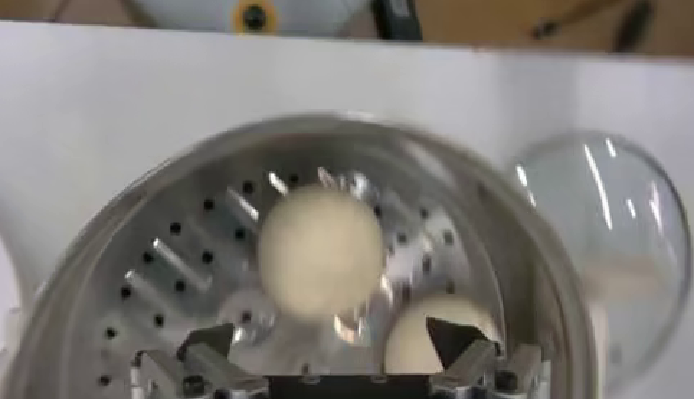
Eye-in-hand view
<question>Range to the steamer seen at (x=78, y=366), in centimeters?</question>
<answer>approximately 25.1 centimeters</answer>
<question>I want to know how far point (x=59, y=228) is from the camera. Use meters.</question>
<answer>approximately 0.375 meters</answer>
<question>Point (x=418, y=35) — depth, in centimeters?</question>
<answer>approximately 118.9 centimeters</answer>
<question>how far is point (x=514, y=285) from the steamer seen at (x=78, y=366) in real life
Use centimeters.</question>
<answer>approximately 26.6 centimeters</answer>
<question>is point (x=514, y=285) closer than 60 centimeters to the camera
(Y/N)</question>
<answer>Y</answer>
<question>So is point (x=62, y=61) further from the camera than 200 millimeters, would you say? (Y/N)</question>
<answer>Y</answer>
